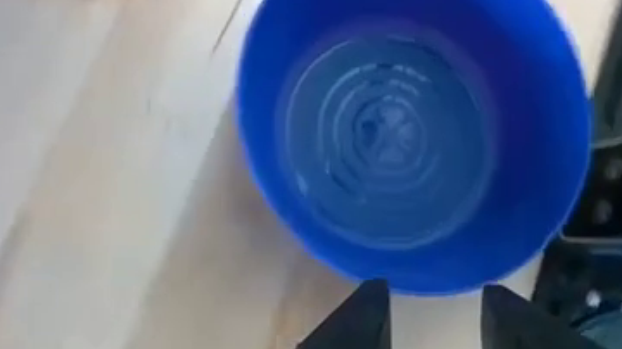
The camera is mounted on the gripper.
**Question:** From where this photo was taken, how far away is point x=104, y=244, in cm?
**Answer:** Approximately 19.6 centimetres.

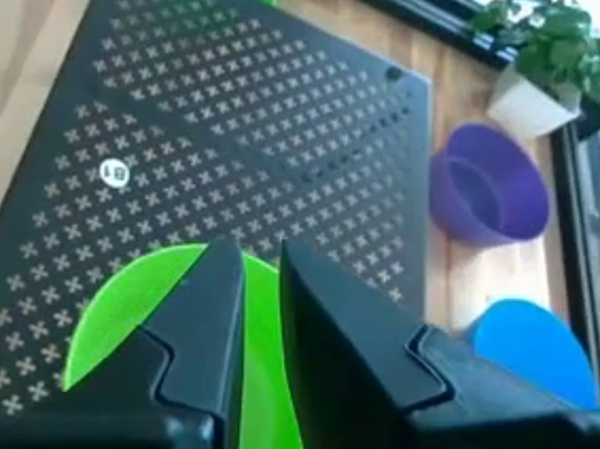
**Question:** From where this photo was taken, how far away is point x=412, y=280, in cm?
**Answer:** Approximately 40.1 centimetres.

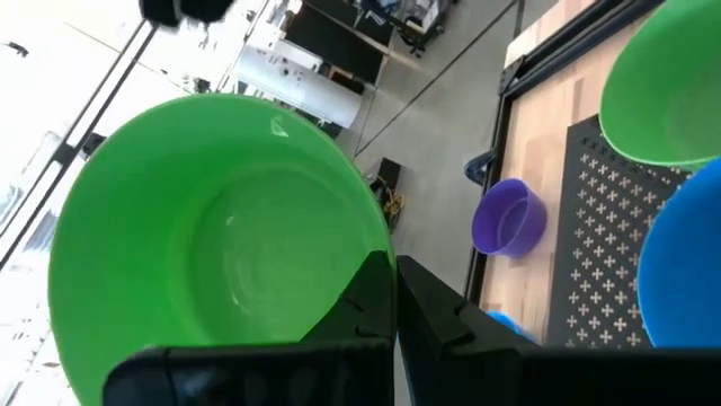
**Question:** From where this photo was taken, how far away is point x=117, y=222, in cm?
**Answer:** Approximately 13.6 centimetres.

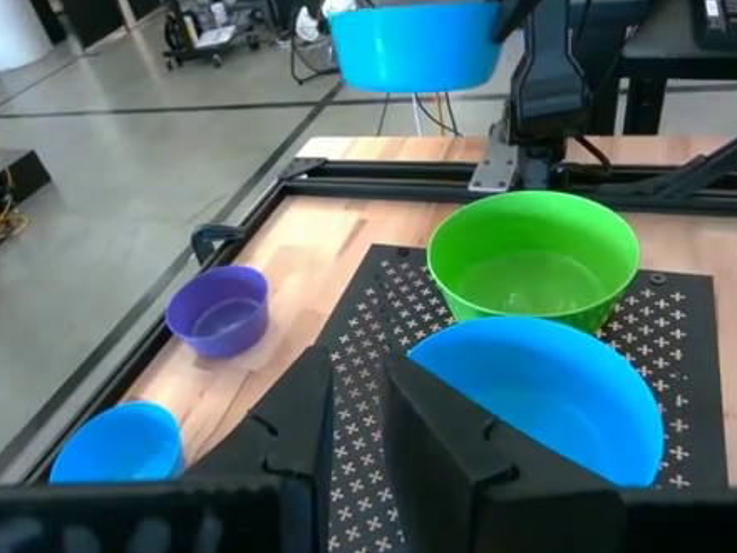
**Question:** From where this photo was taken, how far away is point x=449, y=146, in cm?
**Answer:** Approximately 84.3 centimetres.

